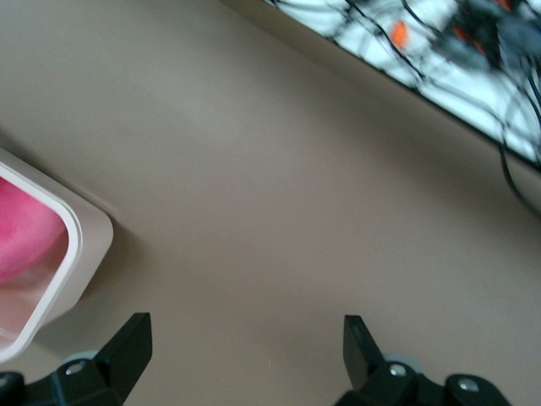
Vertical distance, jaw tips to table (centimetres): 38
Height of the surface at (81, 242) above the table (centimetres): 15
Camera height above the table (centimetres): 54
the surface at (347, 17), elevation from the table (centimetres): 6
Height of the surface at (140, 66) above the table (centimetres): 0
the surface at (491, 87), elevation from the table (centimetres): 7
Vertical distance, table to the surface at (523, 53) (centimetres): 7
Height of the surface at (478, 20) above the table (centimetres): 8
